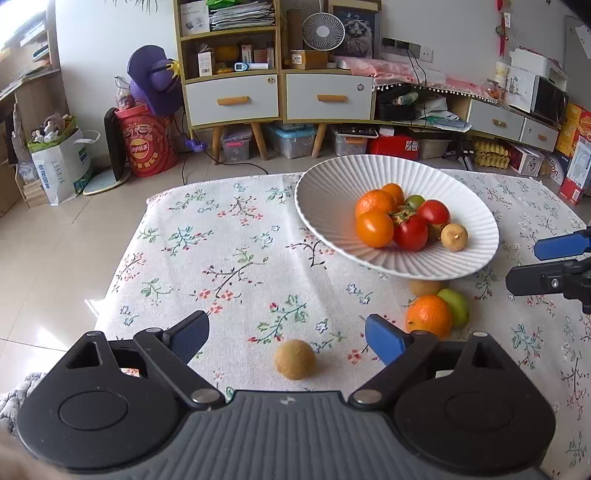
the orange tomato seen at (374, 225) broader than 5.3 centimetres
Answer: no
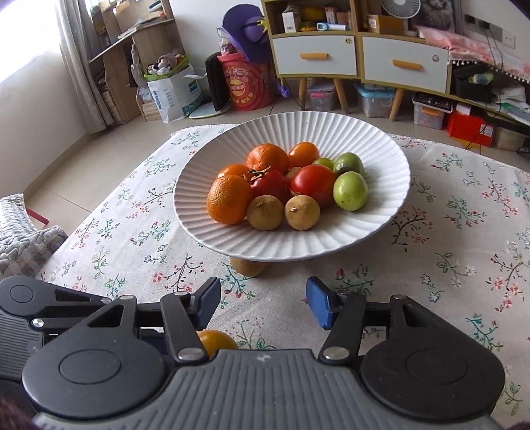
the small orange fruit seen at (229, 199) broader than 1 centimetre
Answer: yes
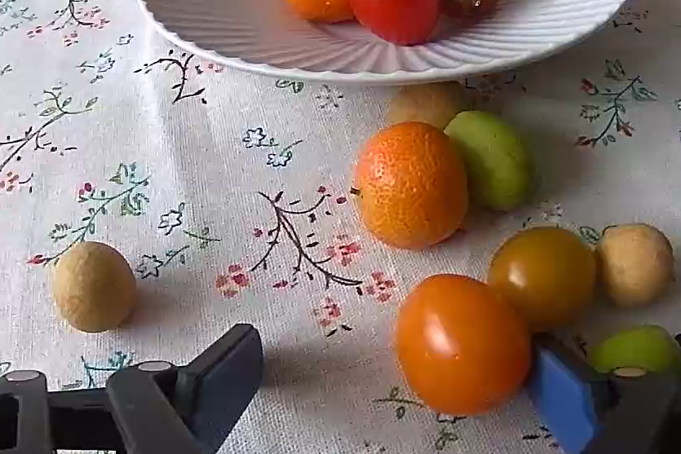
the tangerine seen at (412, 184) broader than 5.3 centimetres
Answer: no
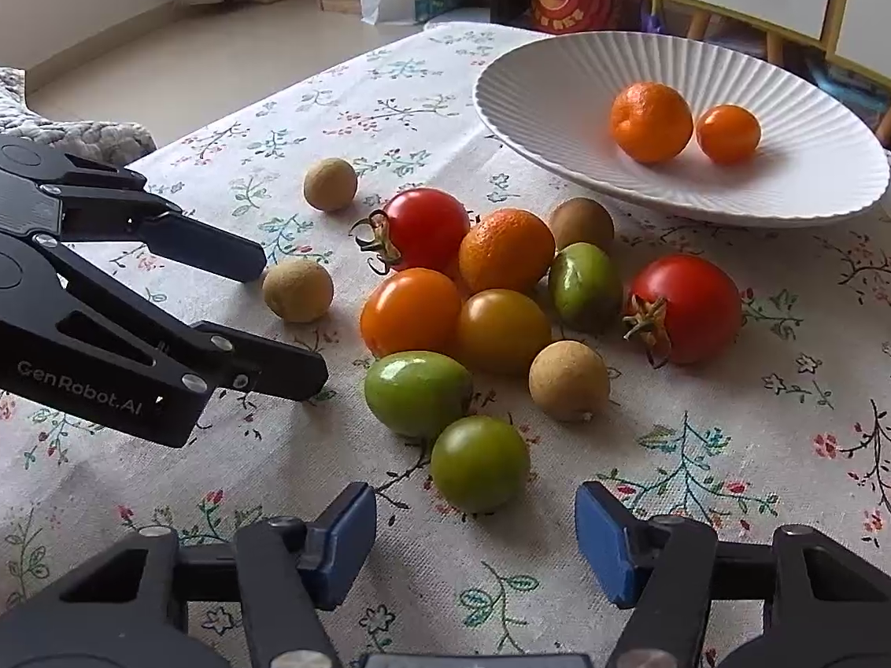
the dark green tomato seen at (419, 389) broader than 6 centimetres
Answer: no
